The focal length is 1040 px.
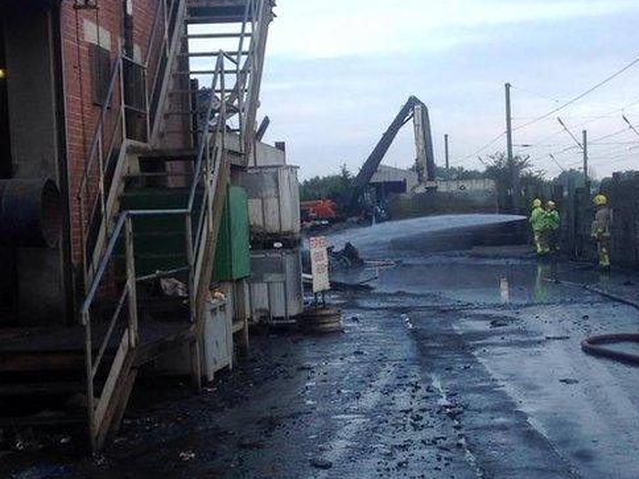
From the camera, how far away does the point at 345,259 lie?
30747mm

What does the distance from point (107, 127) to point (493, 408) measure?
574 centimetres

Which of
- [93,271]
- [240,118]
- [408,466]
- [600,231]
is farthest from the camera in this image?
[600,231]

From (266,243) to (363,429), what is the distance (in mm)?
7774

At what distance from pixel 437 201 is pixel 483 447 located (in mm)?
37682

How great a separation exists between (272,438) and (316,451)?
2.19ft

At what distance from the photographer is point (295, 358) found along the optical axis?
44.5 feet

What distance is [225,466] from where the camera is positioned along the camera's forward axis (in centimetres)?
790

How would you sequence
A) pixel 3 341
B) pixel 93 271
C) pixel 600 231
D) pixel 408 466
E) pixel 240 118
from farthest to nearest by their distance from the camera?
pixel 600 231, pixel 240 118, pixel 93 271, pixel 3 341, pixel 408 466

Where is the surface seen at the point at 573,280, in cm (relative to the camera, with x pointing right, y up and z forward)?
(599, -96, 2430)

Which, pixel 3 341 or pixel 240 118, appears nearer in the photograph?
pixel 3 341

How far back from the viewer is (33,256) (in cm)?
1086

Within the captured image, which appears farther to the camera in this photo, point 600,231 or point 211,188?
point 600,231

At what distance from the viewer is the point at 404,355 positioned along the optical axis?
43.6 ft

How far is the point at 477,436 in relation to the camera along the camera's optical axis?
843 cm

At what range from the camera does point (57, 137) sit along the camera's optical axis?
1097 cm

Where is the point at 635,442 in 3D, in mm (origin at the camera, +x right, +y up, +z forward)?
(2481, -1597, 8043)

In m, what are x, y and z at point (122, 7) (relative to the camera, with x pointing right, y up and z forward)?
(-2.44, 2.88, 13.20)

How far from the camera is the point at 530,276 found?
1026 inches

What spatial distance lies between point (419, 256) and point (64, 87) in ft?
77.0

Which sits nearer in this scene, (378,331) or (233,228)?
(233,228)

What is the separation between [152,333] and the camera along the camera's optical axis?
10.2m

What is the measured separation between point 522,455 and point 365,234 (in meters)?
27.9
